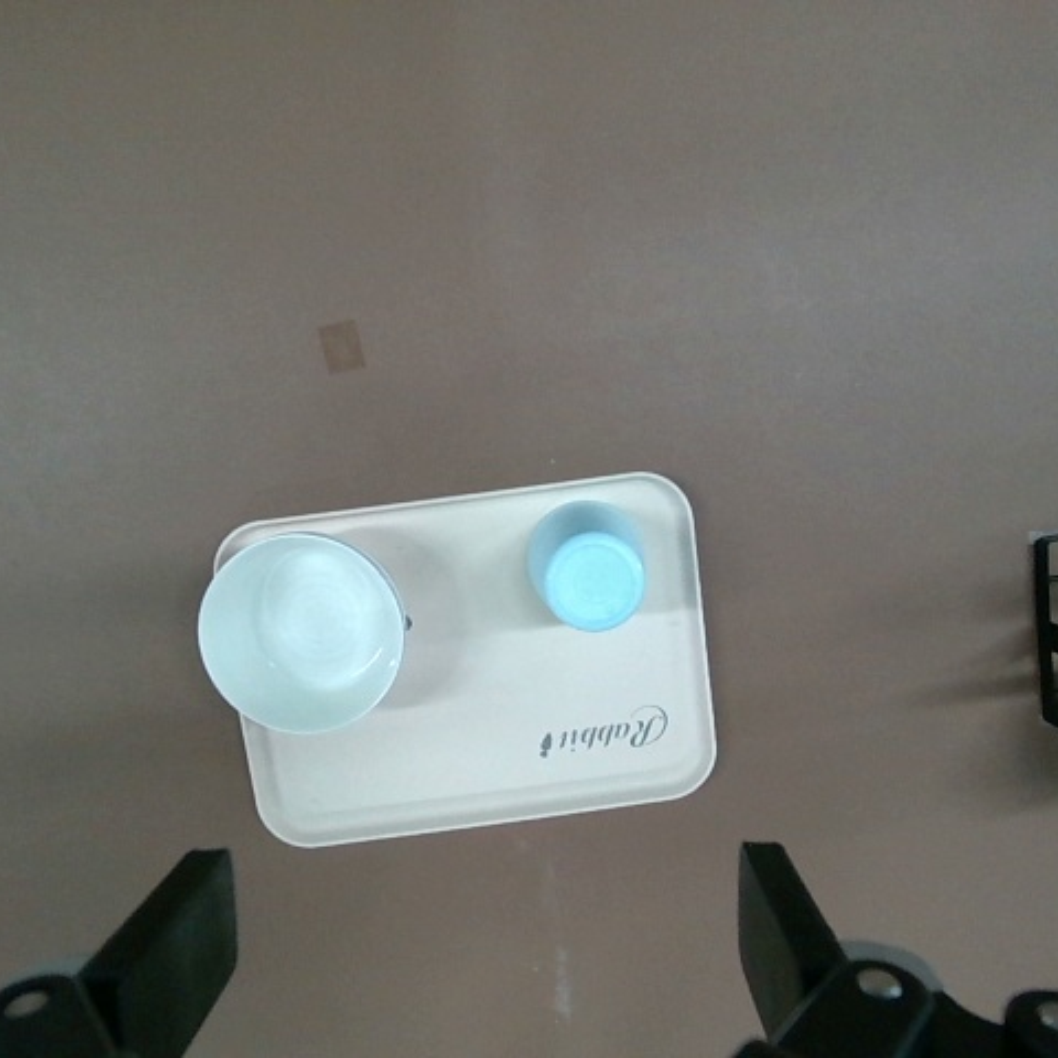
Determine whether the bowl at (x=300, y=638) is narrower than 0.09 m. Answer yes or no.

No.

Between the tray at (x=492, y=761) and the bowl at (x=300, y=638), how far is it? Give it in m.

Approximately 0.151 m.

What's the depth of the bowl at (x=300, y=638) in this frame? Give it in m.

Approximately 0.541 m.

